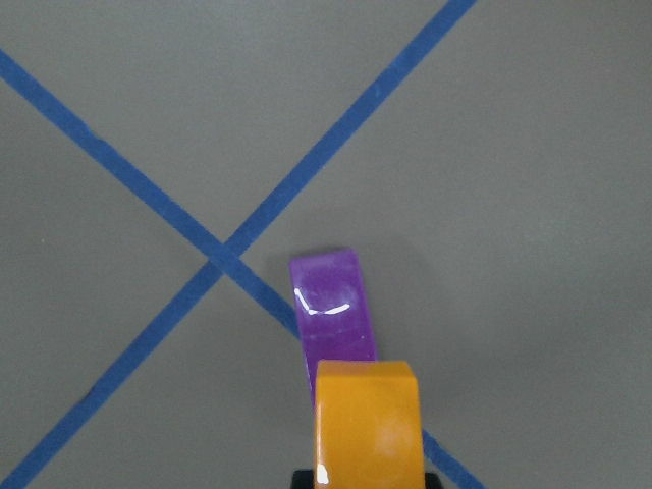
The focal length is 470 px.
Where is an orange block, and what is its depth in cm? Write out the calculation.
Pixel: (368, 418)
Endpoints: (315, 424), (420, 424)
Size in pixels = 420 - 315 = 105 px
Physical size ≈ 3.1 cm
Distance from the camera = focal length · physical size / size in pixels = 470 · 3.1 / 105 = 13.9 cm
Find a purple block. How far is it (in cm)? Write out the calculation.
Pixel: (333, 321)
Endpoints: (299, 330), (369, 317)
Size in pixels = √((369 - 299)² + (330 - 317)²) = 71 px
Physical size ≈ 3.1 cm
Distance from the camera = focal length · physical size / size in pixels = 470 · 3.1 / 71 = 20.5 cm
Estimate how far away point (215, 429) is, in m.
0.23
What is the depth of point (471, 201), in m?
0.23
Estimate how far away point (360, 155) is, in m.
0.23
